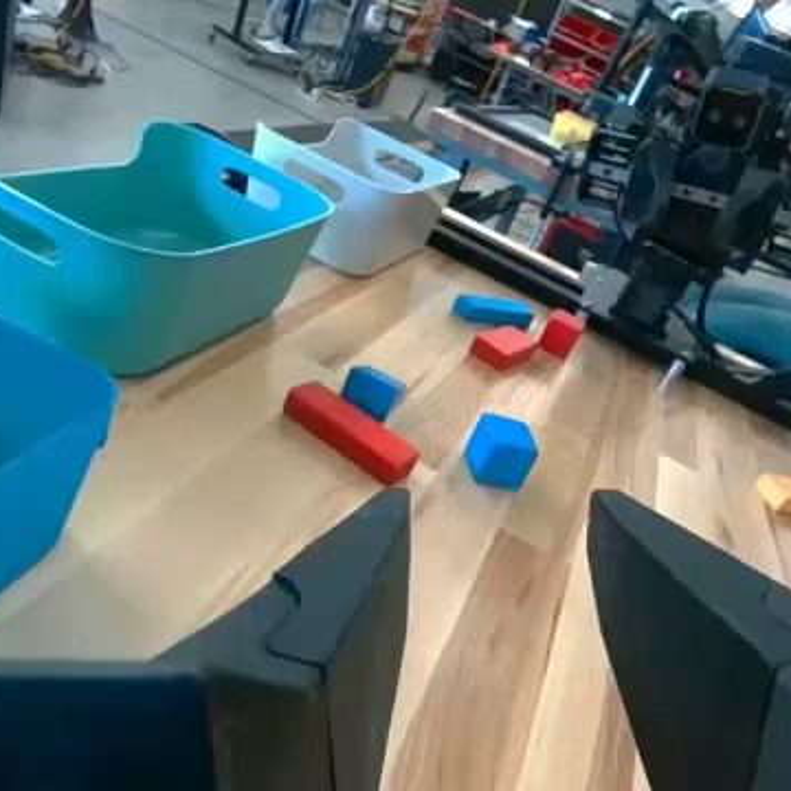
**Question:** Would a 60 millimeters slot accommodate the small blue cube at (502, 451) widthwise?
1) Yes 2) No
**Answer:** 1

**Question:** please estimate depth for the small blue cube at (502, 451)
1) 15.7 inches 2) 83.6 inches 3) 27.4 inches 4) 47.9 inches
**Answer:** 1

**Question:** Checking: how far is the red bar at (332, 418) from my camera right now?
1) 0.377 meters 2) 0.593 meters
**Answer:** 1

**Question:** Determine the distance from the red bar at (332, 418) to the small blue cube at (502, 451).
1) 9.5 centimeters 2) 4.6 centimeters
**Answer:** 1

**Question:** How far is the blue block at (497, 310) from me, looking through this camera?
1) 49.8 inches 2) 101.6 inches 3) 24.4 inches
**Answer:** 3

